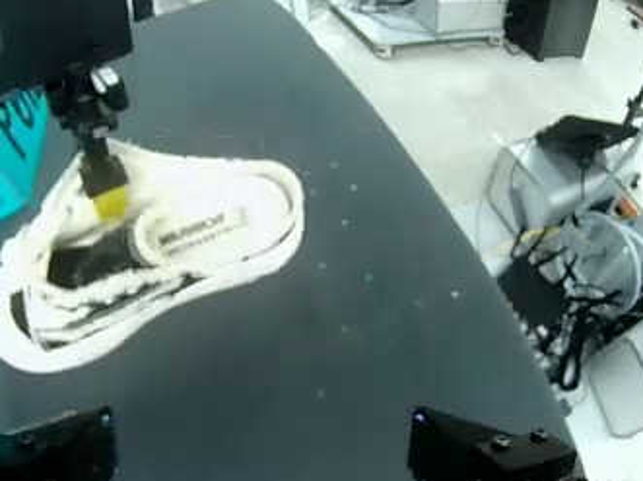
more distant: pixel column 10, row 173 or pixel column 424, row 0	Pixel column 424, row 0
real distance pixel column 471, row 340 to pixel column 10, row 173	46cm
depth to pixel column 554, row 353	85cm
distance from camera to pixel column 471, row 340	27cm
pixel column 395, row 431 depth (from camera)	24cm
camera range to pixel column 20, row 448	6cm
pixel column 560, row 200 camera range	89cm
